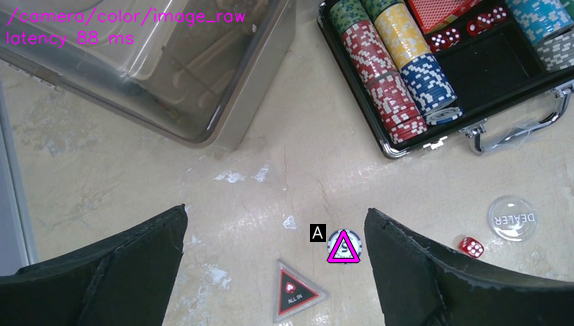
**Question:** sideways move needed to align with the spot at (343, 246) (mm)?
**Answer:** 70 millimetres right, more or less.

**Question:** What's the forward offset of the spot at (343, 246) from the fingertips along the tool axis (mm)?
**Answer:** About 76 millimetres, forward only.

